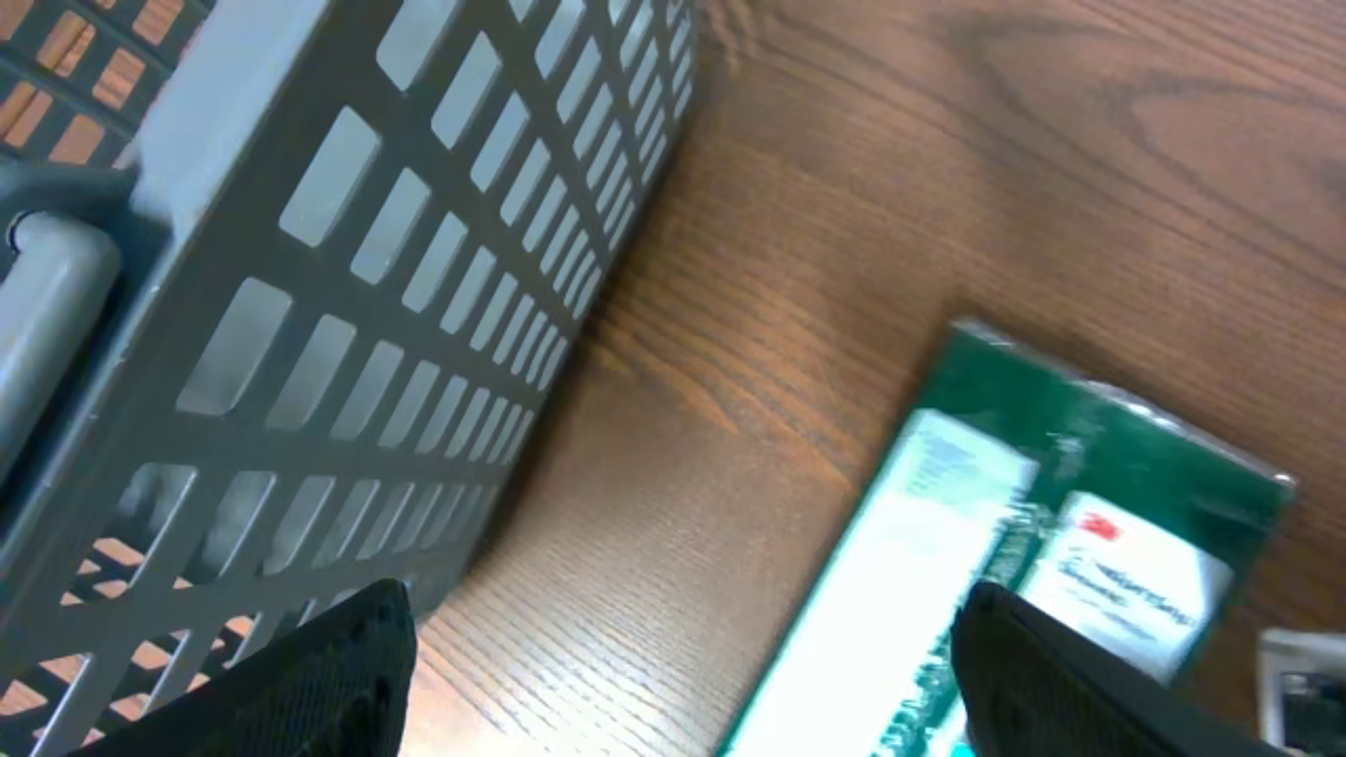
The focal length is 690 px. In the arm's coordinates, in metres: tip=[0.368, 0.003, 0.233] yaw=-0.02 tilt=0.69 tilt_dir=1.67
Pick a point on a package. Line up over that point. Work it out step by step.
Package: at (1054, 493)
Going straight down, the gripper lands at: (724, 564)
Gap right in the image ≈ 0.143 m
Gap up in the image ≈ 0.032 m
Image right, in the arm's axes = (cos(yaw), sin(yaw)) = (cos(-0.02), sin(-0.02)) = (1.000, -0.020)
Image up, in the arm's axes = (-sin(yaw), cos(yaw)) = (0.020, 1.000)
Move = gap right × image right + gap up × image up = 0.143 × (1.000, -0.020) + 0.032 × (0.020, 1.000) = (0.144, 0.029) m
Target = tip + move = (0.368, 0.003) + (0.144, 0.029) = (0.512, 0.032) m
Length of the move = √(0.144² + 0.029²) = 0.147 m
Lined up already (within 0.02 m)? 0.147 ≥ 0.02, so no
